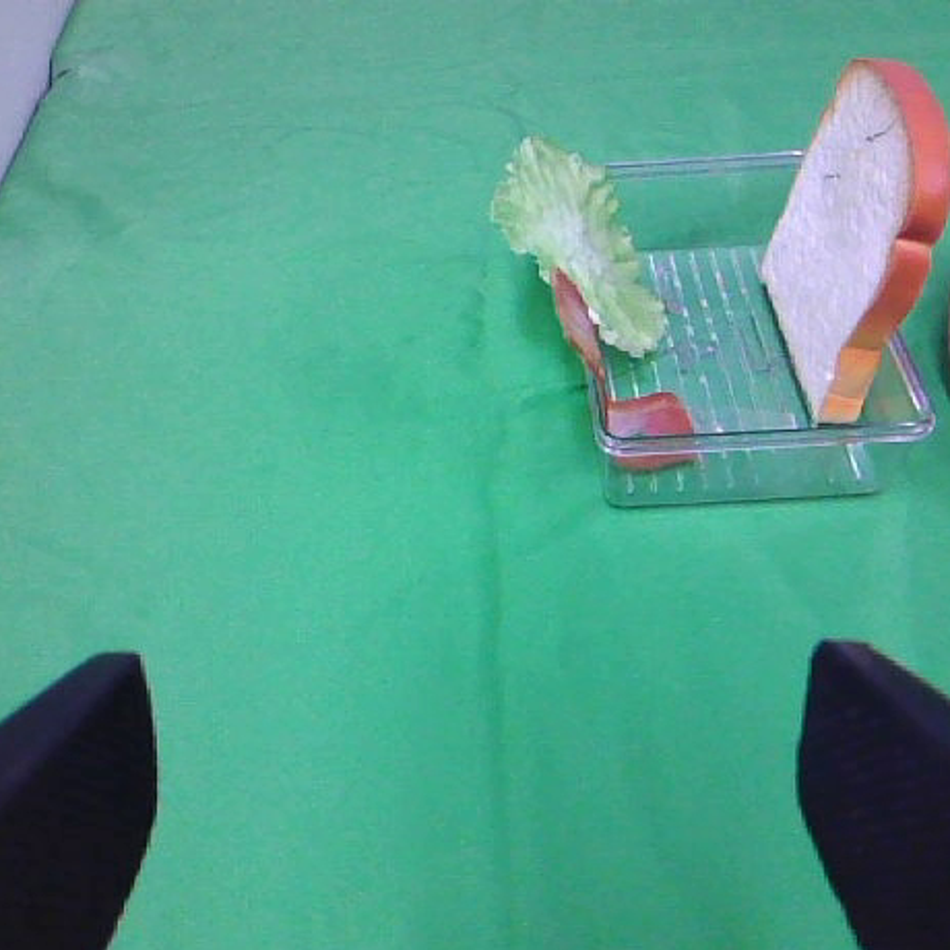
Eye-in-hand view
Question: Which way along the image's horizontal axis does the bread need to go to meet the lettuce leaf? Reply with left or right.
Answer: Left

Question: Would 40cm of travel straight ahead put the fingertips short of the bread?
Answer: No

